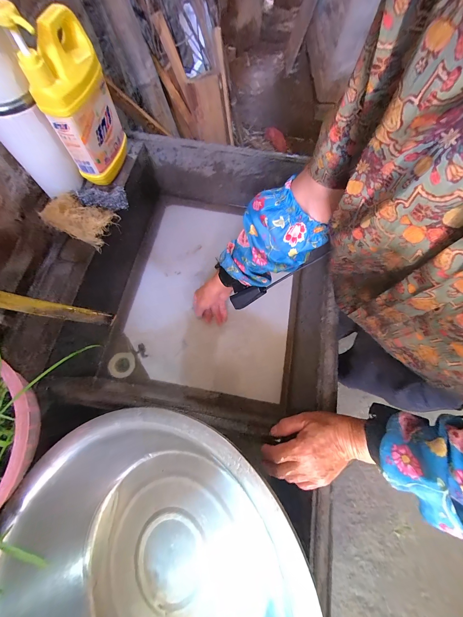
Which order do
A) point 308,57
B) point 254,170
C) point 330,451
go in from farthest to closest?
point 308,57 → point 254,170 → point 330,451

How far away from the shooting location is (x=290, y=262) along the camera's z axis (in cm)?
38.6

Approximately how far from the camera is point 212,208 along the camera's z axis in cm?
69.5

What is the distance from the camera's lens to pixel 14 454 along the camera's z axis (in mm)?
300

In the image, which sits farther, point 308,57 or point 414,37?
point 308,57

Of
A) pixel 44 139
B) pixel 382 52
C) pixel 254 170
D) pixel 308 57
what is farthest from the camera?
pixel 308 57

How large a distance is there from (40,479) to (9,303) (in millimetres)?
241

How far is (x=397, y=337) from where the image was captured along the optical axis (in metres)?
0.233

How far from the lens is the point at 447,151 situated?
0.131 m

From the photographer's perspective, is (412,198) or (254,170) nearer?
(412,198)

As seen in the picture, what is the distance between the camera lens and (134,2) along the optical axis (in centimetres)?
67.0

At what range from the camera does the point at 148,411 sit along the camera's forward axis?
1.034ft

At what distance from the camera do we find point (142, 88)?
70.1 centimetres

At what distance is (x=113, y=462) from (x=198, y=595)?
0.216 meters

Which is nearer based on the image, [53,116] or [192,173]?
[53,116]

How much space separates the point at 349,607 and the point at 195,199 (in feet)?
5.028

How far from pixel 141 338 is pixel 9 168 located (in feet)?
1.418

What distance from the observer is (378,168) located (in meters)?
0.172

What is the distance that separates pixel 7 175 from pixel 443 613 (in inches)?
73.90

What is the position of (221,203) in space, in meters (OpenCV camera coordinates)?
(-0.029, -0.310, 0.685)

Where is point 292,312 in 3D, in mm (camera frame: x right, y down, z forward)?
(144, 9, 554)

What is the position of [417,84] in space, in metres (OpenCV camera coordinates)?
(0.103, -0.124, 0.130)

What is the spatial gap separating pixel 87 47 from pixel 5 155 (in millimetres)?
256
